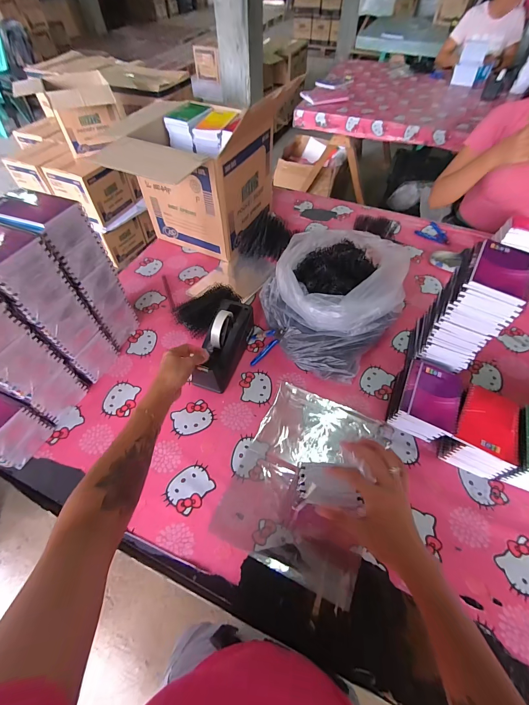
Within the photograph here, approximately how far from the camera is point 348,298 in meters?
0.591

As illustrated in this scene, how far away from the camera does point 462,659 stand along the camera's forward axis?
0.313m

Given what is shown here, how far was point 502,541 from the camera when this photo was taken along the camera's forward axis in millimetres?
529

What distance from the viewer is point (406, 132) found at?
1.706m

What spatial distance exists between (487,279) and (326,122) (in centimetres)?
184.3

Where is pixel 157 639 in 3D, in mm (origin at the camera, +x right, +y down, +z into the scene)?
(-428, 1150, 1197)

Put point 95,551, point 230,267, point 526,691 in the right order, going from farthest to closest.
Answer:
point 230,267 → point 526,691 → point 95,551

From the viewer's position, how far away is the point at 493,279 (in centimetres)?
46.9

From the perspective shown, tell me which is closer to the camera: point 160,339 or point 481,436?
point 481,436

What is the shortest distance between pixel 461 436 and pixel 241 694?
49.6 centimetres

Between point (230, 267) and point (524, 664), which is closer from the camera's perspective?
point (524, 664)

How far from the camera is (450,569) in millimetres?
507

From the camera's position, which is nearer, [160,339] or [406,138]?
[160,339]

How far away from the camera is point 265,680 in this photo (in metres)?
0.335

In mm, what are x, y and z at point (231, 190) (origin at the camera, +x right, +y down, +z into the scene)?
(-90, -441, 812)

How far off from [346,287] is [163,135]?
75.8 cm

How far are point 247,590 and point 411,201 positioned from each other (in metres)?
2.429

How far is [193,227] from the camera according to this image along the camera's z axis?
0.917 meters

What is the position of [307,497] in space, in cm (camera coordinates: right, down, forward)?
(6.3, 21.1, 43.5)

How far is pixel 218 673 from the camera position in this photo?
0.327 meters

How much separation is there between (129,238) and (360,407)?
2.196 meters

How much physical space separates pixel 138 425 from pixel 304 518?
0.339 m

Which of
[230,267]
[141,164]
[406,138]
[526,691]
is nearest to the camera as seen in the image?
[526,691]
